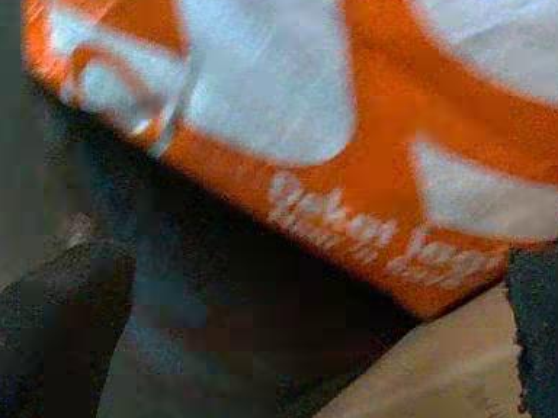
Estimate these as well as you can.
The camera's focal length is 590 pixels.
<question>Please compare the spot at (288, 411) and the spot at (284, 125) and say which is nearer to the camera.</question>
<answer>spot at (284, 125)</answer>
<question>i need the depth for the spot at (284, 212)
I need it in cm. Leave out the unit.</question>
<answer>23.1</answer>
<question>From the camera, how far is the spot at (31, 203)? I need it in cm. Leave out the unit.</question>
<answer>25.3</answer>
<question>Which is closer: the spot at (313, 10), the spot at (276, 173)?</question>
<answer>spot at (313, 10)</answer>
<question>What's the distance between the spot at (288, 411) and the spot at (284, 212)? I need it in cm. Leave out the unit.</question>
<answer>8.5</answer>
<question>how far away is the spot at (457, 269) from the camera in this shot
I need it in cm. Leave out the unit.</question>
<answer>21.7</answer>
